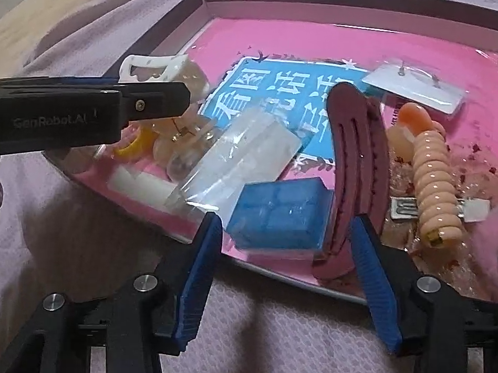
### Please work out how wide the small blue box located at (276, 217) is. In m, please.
roughly 0.042 m

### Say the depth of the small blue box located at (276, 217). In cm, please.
roughly 13.1 cm

